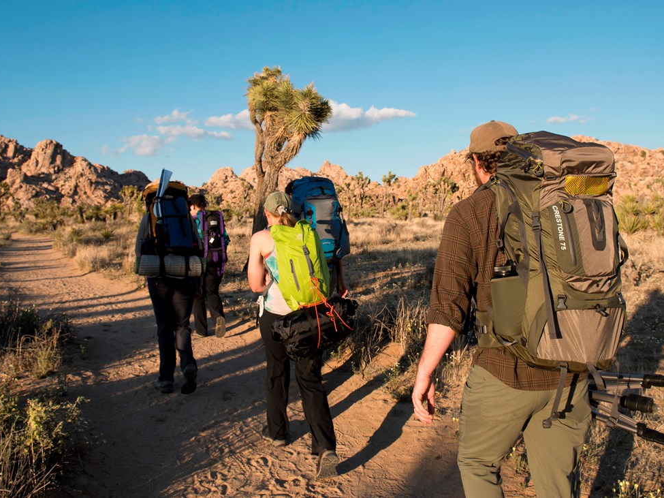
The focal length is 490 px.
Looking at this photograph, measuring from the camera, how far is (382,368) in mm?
5681

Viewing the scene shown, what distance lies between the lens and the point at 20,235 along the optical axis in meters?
35.0

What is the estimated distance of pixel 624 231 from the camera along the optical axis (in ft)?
49.5

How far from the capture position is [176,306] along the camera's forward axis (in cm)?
498

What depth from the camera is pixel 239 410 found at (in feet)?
15.6

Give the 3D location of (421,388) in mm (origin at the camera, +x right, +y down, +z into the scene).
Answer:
(372, 576, 2019)

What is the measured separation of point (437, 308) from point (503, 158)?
669 millimetres

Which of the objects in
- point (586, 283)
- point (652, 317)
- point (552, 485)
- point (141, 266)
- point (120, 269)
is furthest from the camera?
point (120, 269)

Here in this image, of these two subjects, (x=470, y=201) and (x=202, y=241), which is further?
(x=202, y=241)

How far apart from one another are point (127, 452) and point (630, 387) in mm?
3599

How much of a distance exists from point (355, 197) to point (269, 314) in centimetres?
4824

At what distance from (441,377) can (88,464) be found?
3.36 metres

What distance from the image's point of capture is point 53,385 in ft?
15.6

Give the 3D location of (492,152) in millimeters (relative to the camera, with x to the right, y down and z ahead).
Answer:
(710, -425, 2158)

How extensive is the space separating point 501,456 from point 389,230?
855 inches

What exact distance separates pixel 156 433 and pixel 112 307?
5723 millimetres

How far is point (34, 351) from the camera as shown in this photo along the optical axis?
5487mm

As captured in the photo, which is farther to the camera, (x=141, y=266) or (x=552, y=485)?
(x=141, y=266)

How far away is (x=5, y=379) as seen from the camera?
190 inches

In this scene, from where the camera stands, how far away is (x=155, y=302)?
193 inches

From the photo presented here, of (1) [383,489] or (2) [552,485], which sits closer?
(2) [552,485]

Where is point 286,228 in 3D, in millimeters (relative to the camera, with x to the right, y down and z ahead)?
(-320, -144, 3481)

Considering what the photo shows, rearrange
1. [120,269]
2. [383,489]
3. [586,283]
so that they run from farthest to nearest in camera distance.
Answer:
[120,269]
[383,489]
[586,283]
